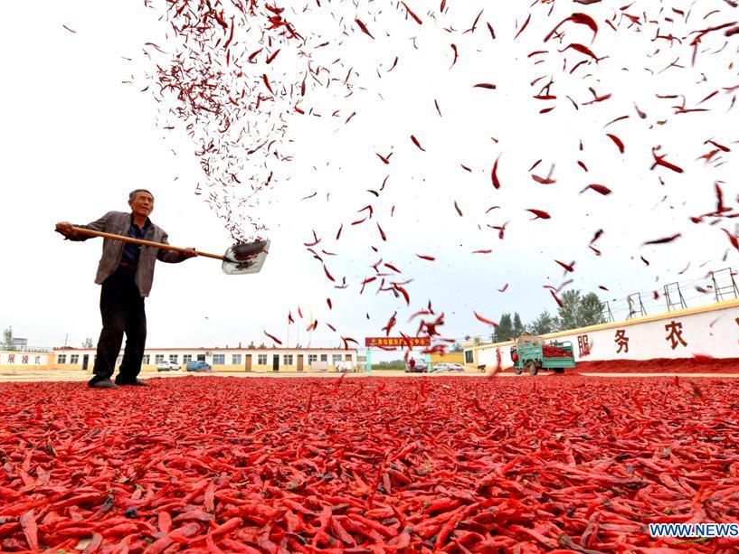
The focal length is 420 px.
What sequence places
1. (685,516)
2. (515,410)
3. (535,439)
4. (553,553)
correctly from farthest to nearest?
(515,410) → (535,439) → (685,516) → (553,553)

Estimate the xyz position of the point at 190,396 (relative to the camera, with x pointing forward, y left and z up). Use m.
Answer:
(4.57, 1.93, -1.30)

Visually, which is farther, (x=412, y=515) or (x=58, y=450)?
(x=58, y=450)

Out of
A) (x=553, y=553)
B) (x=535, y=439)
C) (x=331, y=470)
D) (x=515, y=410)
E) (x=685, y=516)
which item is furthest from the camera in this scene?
(x=515, y=410)

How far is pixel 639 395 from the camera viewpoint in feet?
13.8

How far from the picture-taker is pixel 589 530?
1.30 m

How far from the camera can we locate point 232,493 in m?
1.61

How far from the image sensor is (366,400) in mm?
4119

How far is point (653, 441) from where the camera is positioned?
2.28 meters

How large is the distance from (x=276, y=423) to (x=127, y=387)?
3.51 m

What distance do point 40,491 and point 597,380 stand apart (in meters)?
10.8

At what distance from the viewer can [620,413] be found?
312 cm

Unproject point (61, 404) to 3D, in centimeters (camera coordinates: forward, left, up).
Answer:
(373, 268, -112)

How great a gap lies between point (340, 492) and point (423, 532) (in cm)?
46

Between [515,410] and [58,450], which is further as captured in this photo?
[515,410]

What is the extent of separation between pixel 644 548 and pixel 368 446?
1390 mm

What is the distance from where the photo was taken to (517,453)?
2.14 m

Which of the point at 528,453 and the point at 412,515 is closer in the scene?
the point at 412,515

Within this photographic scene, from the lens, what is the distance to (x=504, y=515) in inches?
54.7

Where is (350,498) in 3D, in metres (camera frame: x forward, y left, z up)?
(1.60, 0.07, -0.86)

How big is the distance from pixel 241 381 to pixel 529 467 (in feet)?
24.2

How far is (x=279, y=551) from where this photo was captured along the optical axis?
4.00 ft

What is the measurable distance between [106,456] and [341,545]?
4.99 feet
